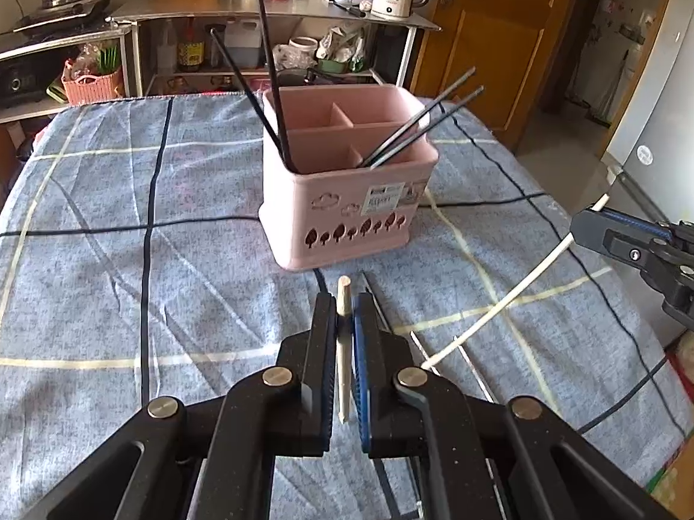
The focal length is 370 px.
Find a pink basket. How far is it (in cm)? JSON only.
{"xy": [339, 211], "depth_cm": 32.2}
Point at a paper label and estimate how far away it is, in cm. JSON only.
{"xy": [382, 198], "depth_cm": 33.2}
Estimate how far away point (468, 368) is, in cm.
28.8
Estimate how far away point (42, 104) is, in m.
0.99
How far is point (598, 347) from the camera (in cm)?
31.5
